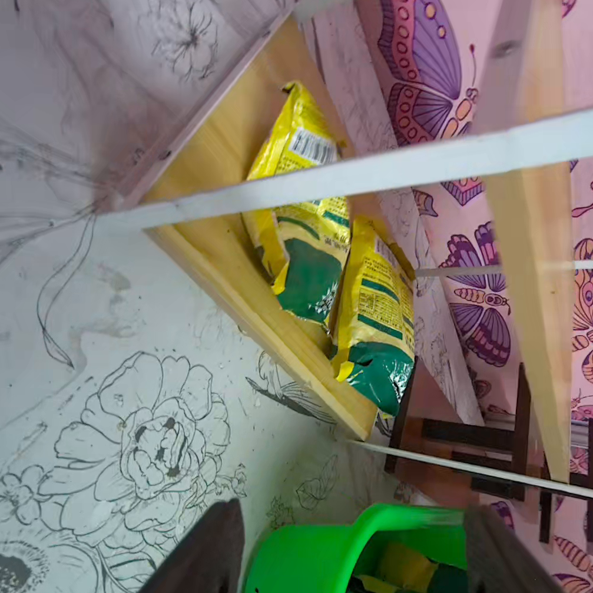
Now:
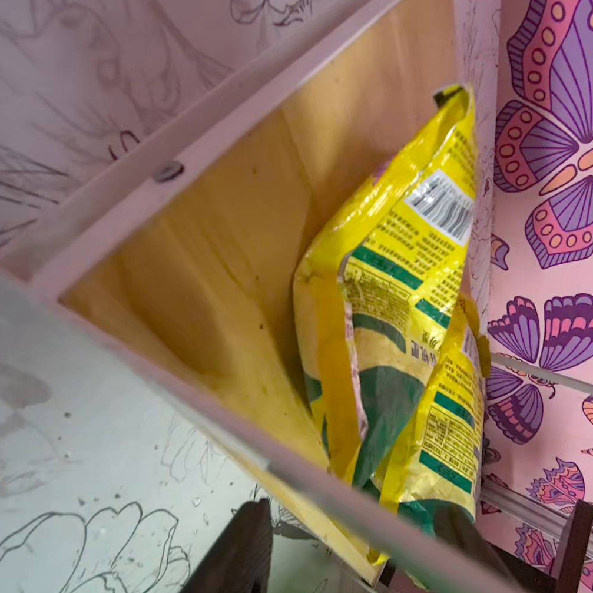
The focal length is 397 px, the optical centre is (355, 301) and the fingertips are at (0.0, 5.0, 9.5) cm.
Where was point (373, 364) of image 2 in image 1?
[292, 237]
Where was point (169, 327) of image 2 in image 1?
[182, 227]
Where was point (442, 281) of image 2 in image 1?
[333, 196]
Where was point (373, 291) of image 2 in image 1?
[289, 207]
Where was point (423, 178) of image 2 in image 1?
[292, 133]
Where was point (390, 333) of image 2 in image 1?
[304, 226]
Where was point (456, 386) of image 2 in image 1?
[376, 273]
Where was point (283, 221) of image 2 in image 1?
[228, 176]
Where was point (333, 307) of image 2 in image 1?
[264, 214]
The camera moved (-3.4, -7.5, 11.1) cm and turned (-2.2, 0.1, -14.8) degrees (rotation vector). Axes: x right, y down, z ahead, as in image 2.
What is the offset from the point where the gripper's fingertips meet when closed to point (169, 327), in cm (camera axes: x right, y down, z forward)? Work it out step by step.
Same point in image 1: (182, 227)
Lens distortion: small
Without the rotation = (182, 227) rotated by (2.2, -0.1, 14.8) degrees = (206, 169)
Shift in y = 169 - 327 = -158 px
Pixels from centre = 169 - 301 = -132 px
Depth = (focal length * move down - pixels from centre * move ahead) / shift = (397 * (-7.5) - (-132) * 11.1) / (-158) = (-2977.5 - (-1465.2)) / (-158) = -1512.3 / (-158) = 9.6 cm
Right of the camera = (x - centre x) * depth / focal length = (169 - 355) * 9.6 / 397 = -4.5 cm
Down from the camera = (y - centre y) * depth / focal length = (327 - 301) * 9.6 / 397 = 0.6 cm
From the fingertips = (right, down, depth) - fingertips = (-4.5, 0.6, 9.6) - (0.0, 5.0, 9.5) = (-4.5, -4.4, 0.1) cm
Would the fingertips close on that exact spot? no
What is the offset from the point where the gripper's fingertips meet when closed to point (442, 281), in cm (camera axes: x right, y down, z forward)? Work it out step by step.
Same point in image 1: (333, 196)
Lens distortion: small, but non-square pixels can throw off triangulation
Estimated depth ~ 16.2 cm
Right of the camera = (x - centre x) * depth / focal length = (442 - 355) * 16.2 / 397 = 3.6 cm
Down from the camera = (y - centre y) * depth / focal length = (281 - 301) * 16.2 / 397 = -0.8 cm
From the fingertips = (right, down, depth) - fingertips = (3.6, -0.8, 16.2) - (0.0, 5.0, 9.5) = (3.6, -5.8, 6.7) cm
Would the fingertips close on that exact spot? no
